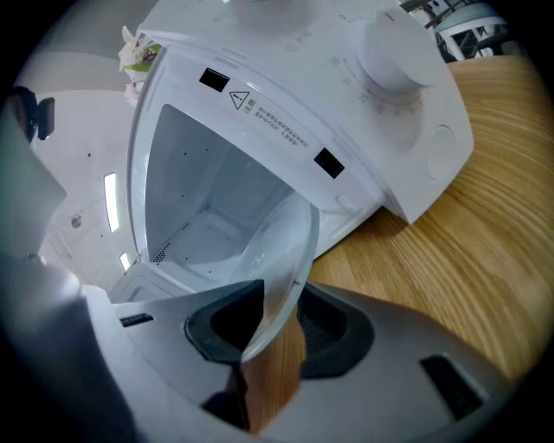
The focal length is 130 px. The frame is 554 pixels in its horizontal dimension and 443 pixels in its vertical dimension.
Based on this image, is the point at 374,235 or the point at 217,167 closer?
the point at 374,235

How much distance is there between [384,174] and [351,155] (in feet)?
0.109

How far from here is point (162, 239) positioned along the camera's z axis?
0.201 metres

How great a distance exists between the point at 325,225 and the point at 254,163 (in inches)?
10.51

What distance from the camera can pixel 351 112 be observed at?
0.140 ft

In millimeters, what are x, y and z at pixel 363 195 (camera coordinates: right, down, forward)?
(66, -19, 95)

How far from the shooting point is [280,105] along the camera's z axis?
67 millimetres

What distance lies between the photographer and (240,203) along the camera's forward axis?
1.253 feet

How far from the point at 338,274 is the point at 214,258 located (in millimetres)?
295

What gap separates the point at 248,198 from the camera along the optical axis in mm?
371

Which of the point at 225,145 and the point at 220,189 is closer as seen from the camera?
the point at 225,145

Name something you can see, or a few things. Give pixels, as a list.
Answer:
- long lamps (110,201)
- ceiling (78,147)

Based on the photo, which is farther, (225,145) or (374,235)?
(225,145)

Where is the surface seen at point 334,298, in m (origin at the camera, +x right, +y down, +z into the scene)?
(0.030, 0.044, 0.063)

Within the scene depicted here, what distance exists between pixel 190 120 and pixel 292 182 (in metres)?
0.134

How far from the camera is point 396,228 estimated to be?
0.309ft

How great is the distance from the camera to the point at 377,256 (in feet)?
0.323

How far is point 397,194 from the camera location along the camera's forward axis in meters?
0.060
